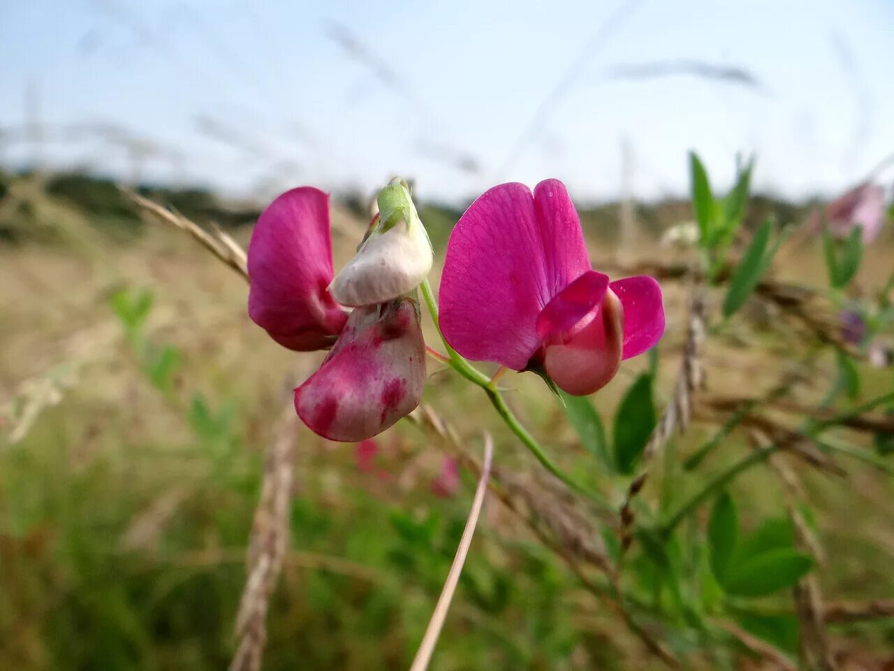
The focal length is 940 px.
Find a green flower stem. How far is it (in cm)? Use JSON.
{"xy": [499, 401], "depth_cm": 7.3}
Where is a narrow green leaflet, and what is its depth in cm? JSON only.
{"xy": [634, 424], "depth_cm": 10.1}
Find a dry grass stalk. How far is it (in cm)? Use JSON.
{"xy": [672, 409], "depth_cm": 8.8}
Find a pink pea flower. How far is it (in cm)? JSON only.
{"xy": [320, 321], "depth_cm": 7.9}
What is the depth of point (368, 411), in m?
0.071
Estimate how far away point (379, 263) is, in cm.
6.9
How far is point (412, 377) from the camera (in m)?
0.072
